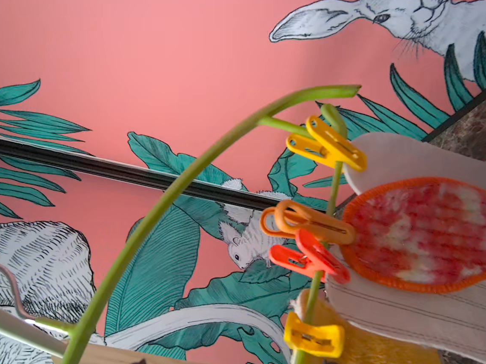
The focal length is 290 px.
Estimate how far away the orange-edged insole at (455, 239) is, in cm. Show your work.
Real size ≈ 7.4 cm
Edges: (452, 291), (460, 181)
Size in pixels = √((460 - 452)² + (291 - 181)²) = 110 px
Distance from the camera = focal length · real size / size in pixels = 290 · 7.4 / 110 = 19.5 cm
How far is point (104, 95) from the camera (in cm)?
56.7
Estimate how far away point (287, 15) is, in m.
0.37
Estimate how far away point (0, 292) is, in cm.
66.5
